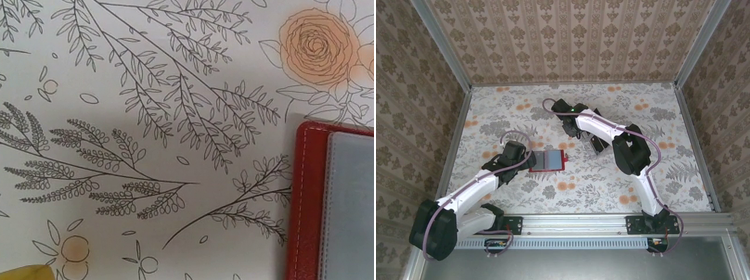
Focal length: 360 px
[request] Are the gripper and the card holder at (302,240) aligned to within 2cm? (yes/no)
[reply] No.
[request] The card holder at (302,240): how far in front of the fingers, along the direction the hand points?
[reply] 4.8cm.
